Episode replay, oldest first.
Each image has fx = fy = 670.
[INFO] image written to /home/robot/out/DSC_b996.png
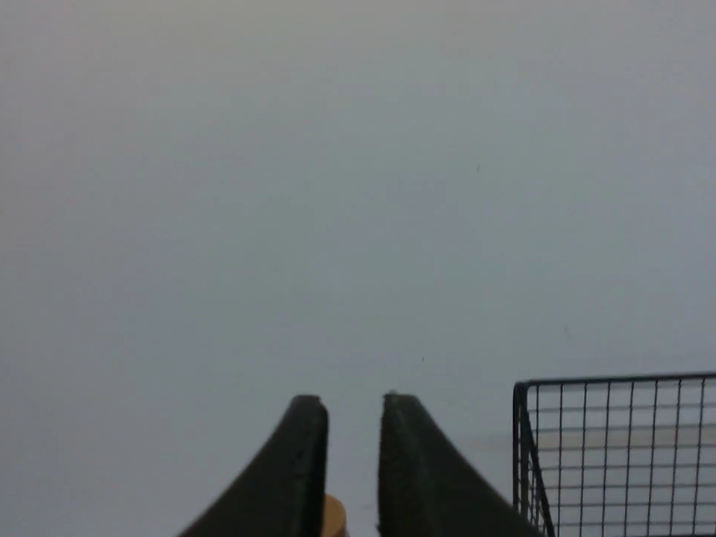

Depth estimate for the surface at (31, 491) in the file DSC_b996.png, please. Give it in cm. 56.0 cm.
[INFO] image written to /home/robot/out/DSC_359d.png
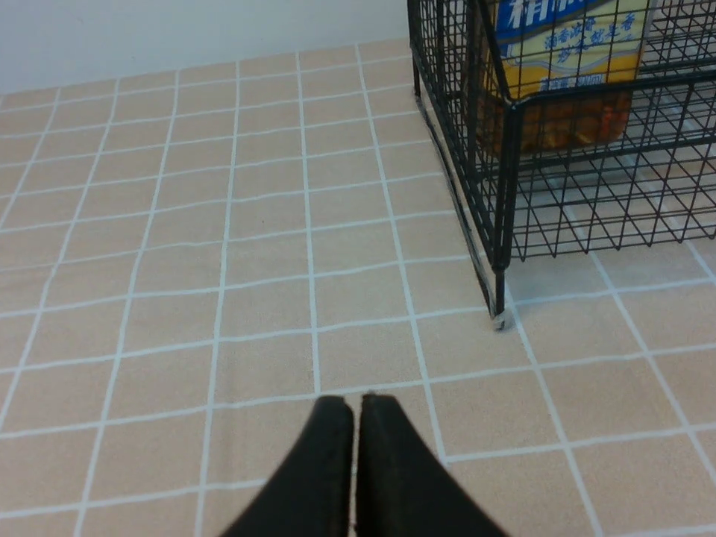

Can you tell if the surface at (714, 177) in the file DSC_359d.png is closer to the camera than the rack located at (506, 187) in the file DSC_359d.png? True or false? False
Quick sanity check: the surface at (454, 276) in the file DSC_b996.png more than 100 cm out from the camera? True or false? False
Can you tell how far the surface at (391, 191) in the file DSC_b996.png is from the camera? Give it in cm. 47.9 cm, roughly.
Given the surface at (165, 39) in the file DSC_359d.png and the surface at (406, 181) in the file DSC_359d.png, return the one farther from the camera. The surface at (165, 39) in the file DSC_359d.png, by depth.
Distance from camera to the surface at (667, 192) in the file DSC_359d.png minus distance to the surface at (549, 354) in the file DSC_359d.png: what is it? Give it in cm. It's 8.1 cm farther away.
